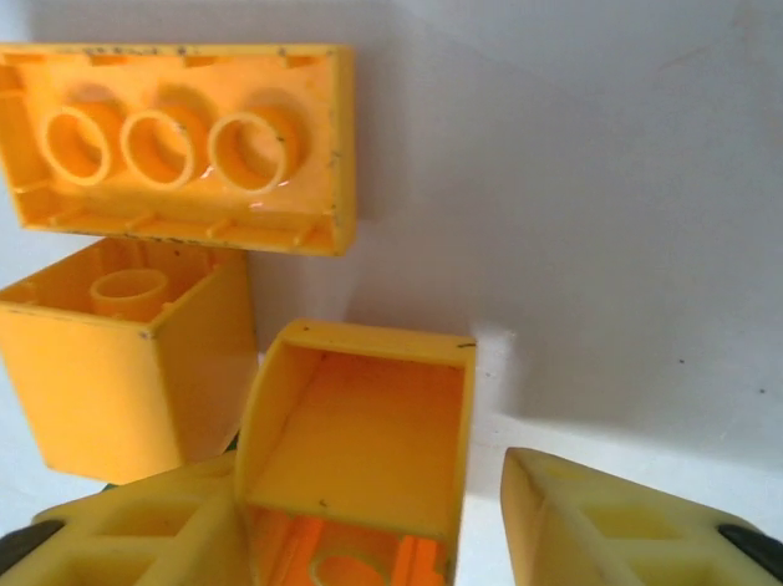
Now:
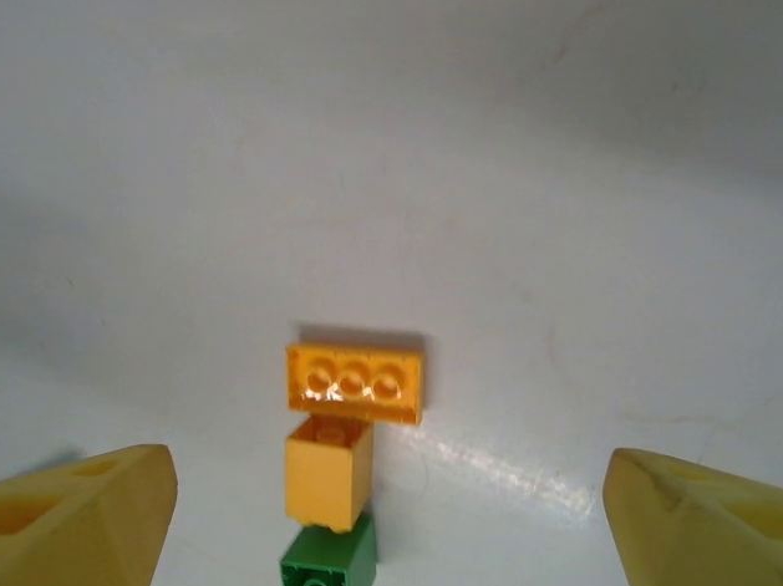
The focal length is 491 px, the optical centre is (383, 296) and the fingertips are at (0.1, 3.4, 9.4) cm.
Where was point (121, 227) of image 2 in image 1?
out of view
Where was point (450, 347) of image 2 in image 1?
[434, 34]
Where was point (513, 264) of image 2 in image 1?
out of view
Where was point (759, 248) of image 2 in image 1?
out of view
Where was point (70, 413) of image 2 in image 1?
out of view
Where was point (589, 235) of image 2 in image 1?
out of view
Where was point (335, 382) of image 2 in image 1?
[124, 151]
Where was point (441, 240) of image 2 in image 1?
out of view
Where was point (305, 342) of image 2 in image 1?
[42, 41]
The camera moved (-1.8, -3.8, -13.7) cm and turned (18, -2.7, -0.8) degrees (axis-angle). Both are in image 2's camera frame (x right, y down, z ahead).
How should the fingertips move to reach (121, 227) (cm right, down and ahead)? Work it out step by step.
Same point in image 1: out of view, so can't triangulate
Estimated depth ≈ 25.5 cm
Right of the camera ≈ -13.8 cm
Down from the camera ≈ -3.6 cm
From the fingertips = (right, down, depth) − fingertips = (-13.8, -3.6, 25.5) − (0.1, 3.4, 9.4) = (-13.9, -7.0, 16.1) cm
Between the fingers? no
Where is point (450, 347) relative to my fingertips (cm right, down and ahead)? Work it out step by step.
Same point in image 1: (434, 34)
Lens distortion: small
Corrected for the turn = (434, 34) rotated by (-18, 2.7, 0.8) degrees = (453, 209)
Shift in y = 209 − 347 = -138 px
Pixels from centre = 209 − 296 = -87 px
Depth = (focal length × move down − pixels from centre × move ahead) ÷ shift = (491 × (-3.8) − (-87) × (-13.7)) ÷ (-138) = (-1865.8 − 1191.9) ÷ (-138) = -3057.7 ÷ (-138) = 22.2 cm
Right of the camera = (x − centre x) × depth ÷ focal length = (450 − 383) × 22.2 ÷ 491 = 3.0 cm
Down from the camera = (y − centre y) × depth ÷ focal length = (347 − 296) × 22.2 ÷ 491 = 2.3 cm
From the fingertips = (right, down, depth) − fingertips = (3.0, 2.3, 22.2) − (0.1, 3.4, 9.4) = (2.9, -1.1, 12.8) cm
Between the fingers? no
